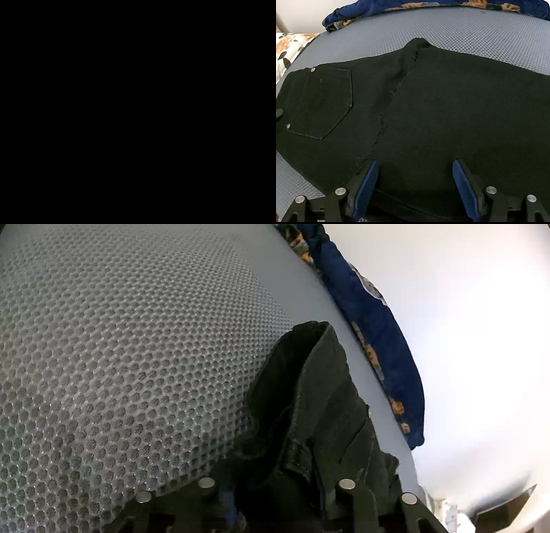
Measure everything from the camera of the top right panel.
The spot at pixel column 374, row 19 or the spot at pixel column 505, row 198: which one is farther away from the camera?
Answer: the spot at pixel column 374, row 19
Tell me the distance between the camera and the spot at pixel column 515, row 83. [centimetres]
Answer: 14.0 centimetres
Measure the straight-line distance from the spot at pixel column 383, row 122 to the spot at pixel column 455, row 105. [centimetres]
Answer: 7.5 centimetres
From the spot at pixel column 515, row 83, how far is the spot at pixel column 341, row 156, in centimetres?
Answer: 21.3 centimetres
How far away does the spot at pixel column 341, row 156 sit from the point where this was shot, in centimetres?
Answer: 14.4 centimetres
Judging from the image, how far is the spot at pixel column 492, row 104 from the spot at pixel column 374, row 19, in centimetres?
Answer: 45.6 centimetres
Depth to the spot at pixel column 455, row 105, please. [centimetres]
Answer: 14.1 centimetres
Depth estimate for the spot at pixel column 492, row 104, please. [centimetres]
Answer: 13.2 centimetres
